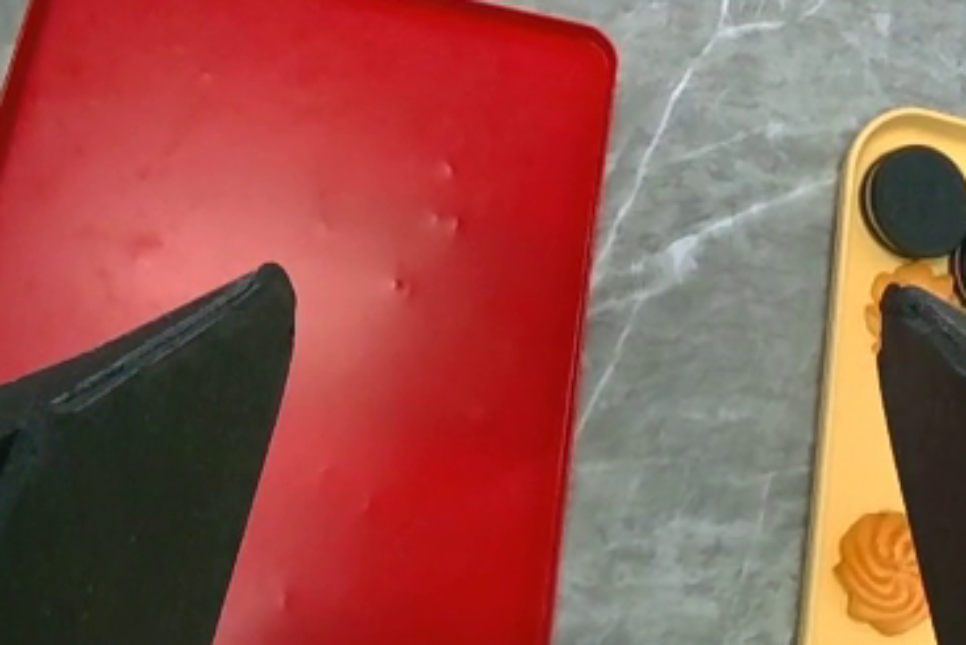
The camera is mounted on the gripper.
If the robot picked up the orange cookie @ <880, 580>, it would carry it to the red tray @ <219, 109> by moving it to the left in the frame.
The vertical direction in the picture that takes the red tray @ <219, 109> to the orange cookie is down.
